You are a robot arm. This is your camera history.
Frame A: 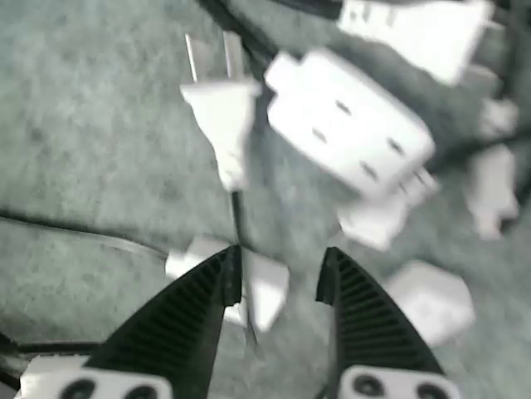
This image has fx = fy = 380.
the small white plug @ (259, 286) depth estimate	19 cm
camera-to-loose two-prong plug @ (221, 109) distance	14 cm
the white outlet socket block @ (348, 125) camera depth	13 cm
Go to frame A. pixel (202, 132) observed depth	15 cm
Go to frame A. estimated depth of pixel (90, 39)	13 cm
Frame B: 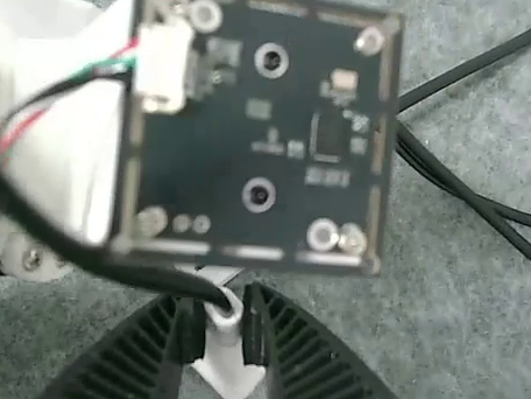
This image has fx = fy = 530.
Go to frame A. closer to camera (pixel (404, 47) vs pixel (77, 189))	pixel (404, 47)
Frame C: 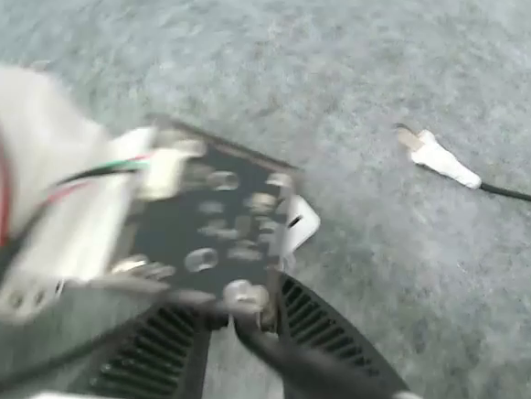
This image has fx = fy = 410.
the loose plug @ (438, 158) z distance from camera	22 cm
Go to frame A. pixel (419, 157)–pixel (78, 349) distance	24 cm
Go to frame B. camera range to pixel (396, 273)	21 cm
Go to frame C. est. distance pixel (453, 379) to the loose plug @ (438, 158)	11 cm
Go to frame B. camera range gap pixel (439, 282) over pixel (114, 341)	11 cm
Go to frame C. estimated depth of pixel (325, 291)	21 cm
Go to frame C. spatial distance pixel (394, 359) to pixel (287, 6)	20 cm
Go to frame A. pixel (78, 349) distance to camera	25 cm
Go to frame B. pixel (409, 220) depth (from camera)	21 cm
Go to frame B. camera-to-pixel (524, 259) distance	21 cm
